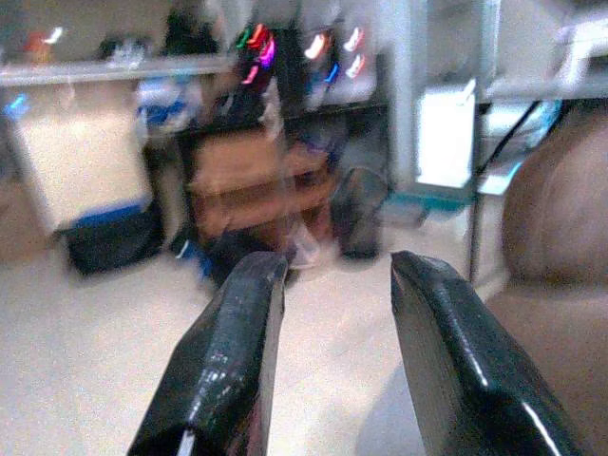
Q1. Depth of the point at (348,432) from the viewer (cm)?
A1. Roughly 88.0 cm.

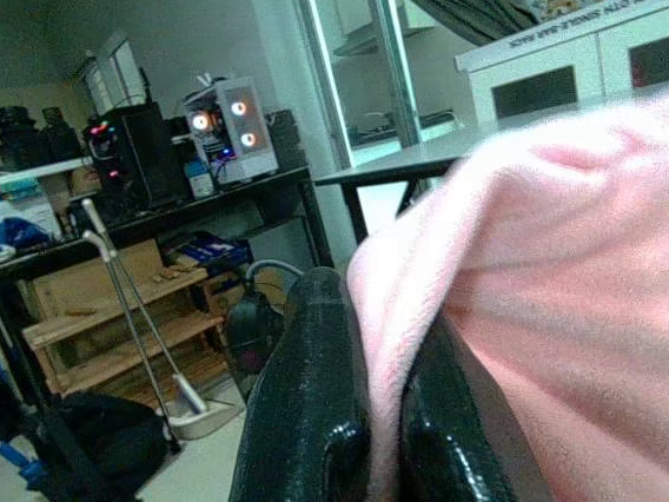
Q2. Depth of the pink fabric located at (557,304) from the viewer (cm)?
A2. Roughly 8.8 cm.

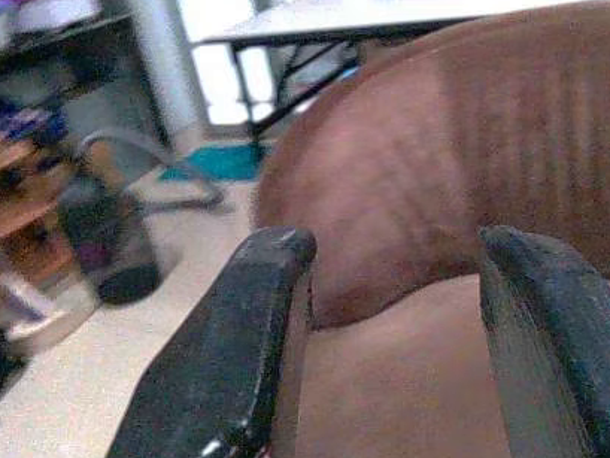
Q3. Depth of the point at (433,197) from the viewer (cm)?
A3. Roughly 85.2 cm.

